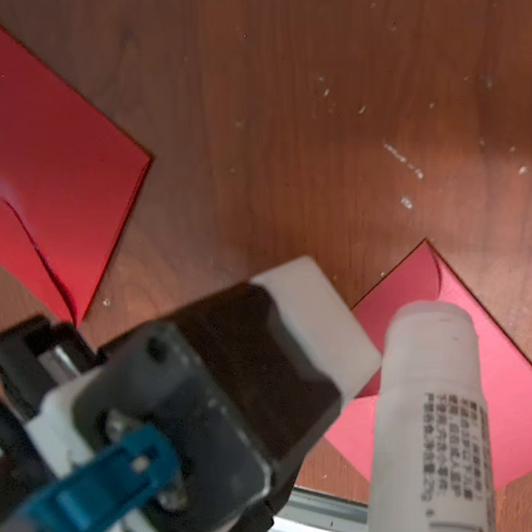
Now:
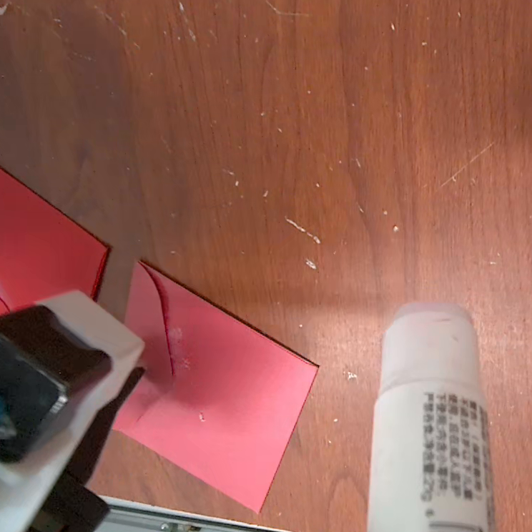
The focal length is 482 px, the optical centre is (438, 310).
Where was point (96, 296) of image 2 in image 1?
[132, 217]
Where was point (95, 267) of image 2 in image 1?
[132, 180]
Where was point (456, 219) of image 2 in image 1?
out of view
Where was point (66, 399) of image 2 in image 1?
moved
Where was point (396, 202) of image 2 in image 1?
[529, 138]
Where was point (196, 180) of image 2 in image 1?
[275, 83]
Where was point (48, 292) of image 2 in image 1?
[70, 204]
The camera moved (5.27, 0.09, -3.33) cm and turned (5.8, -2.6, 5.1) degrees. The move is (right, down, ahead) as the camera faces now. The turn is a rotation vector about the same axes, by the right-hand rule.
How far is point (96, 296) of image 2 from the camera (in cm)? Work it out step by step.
Same point in image 1: (132, 217)
Lens distortion: small, but non-square pixels can throw off triangulation
Depth by eye ≈ 25.6 cm
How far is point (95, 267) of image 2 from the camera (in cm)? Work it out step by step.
Same point in image 1: (132, 180)
Lens distortion: small, but non-square pixels can throw off triangulation
Depth by eye ≈ 24.9 cm
